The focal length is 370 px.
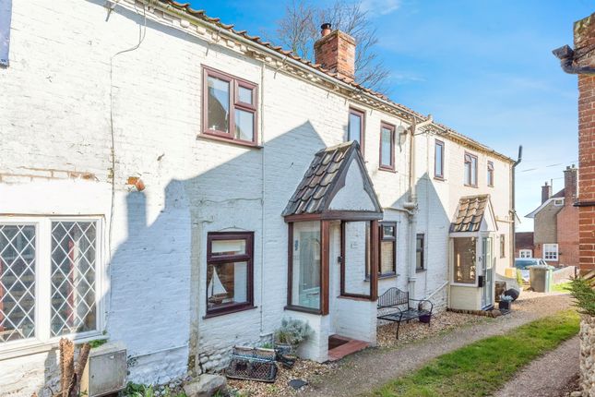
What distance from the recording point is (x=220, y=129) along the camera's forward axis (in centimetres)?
733

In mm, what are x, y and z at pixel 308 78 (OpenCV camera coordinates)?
(271, -2925, 9078)

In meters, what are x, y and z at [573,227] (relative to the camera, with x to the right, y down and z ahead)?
(24.50, 2.58, 32.94)

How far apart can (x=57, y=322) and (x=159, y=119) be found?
3.49m

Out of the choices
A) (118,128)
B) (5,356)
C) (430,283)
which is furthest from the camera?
(430,283)

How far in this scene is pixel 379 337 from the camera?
32.3 ft

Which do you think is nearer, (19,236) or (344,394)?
(19,236)

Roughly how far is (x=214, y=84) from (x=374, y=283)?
5792mm

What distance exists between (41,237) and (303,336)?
16.7 ft

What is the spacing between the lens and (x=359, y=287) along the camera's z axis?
1027cm

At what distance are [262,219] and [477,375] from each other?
526 centimetres

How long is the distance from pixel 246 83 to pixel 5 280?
5.31 metres

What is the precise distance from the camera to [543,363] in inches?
316

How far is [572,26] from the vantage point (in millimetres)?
6137

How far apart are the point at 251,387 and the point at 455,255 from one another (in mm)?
10631

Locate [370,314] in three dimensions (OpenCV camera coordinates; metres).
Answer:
(1.77, 2.81, 9.00)

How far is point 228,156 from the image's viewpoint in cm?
735

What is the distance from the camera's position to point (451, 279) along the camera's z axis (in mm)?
14289

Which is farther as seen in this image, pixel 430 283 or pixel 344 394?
pixel 430 283

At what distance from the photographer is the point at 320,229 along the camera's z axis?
802cm

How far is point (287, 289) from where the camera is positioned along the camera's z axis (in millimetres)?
8352

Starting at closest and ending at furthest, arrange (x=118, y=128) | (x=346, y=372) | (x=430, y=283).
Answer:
(x=118, y=128)
(x=346, y=372)
(x=430, y=283)

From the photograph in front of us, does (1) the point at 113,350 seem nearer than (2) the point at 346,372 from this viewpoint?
Yes
